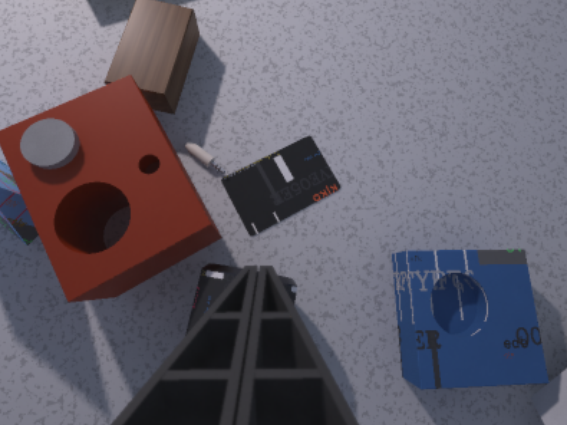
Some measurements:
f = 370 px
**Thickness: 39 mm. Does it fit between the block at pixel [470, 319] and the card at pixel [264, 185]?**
yes

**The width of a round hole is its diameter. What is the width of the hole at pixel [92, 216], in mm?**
approx. 43 mm

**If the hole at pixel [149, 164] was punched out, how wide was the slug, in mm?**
approx. 13 mm

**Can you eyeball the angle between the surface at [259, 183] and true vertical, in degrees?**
approx. 90 deg

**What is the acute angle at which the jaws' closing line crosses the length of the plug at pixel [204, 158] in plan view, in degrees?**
approx. 37 deg

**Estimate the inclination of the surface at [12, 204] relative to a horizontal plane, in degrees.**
approx. 90 deg

